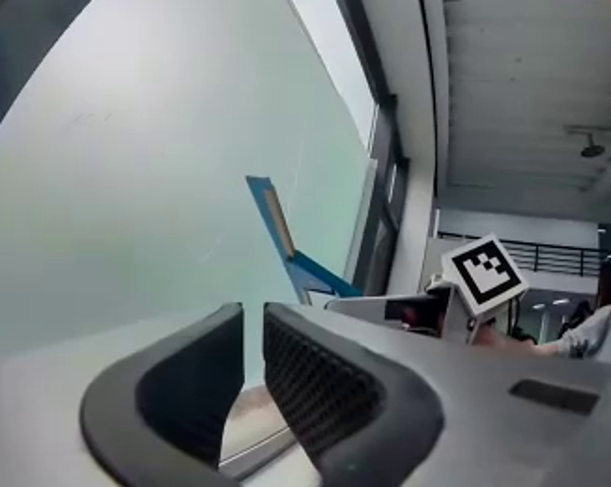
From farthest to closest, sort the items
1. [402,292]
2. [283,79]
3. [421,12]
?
[402,292], [421,12], [283,79]

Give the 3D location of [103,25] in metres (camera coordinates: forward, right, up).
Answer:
(0.294, -0.325, 0.347)

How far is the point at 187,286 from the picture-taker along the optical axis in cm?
61.9

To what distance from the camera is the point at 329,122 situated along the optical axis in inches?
45.12

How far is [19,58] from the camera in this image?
16.1 centimetres

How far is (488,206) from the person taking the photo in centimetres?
349.4

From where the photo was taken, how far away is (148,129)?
435mm

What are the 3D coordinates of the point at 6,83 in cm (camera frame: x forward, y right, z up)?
(16.1, -31.2, 15.1)

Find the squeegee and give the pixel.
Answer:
(273, 230)

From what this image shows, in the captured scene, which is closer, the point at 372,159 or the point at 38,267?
the point at 38,267

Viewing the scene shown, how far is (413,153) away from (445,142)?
31.0 cm

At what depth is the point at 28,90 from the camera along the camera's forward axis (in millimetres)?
237

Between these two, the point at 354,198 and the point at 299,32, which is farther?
the point at 354,198

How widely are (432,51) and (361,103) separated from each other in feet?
1.879

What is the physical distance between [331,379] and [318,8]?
5.000 feet

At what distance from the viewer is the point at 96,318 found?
43.3cm

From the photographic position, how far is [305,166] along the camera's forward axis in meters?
1.011

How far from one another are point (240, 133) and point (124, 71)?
33.8cm
